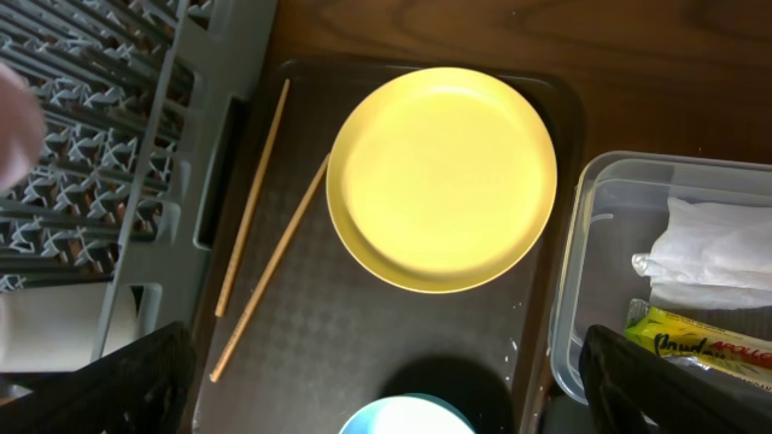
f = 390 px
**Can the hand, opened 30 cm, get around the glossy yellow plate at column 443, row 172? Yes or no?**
yes

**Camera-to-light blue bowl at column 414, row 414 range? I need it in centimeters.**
30.2 cm

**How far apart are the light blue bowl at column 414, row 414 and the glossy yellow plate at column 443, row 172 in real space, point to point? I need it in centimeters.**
19.5 cm

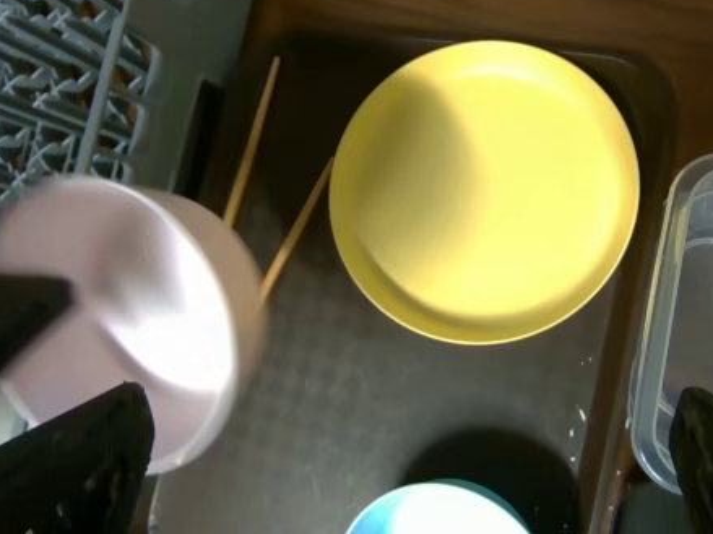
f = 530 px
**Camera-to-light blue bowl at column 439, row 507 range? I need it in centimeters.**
30.3 cm

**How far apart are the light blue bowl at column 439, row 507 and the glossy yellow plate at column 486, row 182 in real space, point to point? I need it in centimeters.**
19.6 cm

